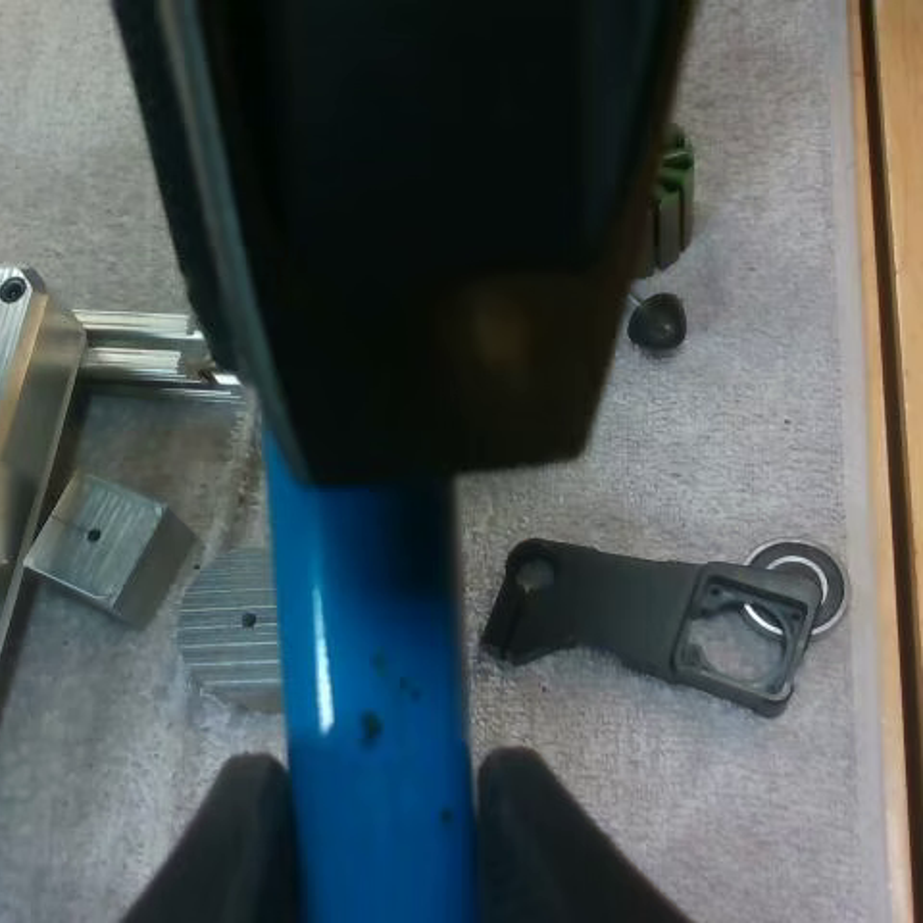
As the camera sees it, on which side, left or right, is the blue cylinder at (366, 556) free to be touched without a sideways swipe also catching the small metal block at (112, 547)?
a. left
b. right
b.
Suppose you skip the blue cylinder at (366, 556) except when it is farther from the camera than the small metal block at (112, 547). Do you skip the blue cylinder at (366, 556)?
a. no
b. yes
b.
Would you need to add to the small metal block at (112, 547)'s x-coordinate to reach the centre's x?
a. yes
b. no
a.
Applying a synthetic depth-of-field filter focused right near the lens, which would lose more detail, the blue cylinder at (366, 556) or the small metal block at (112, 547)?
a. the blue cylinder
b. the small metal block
b.
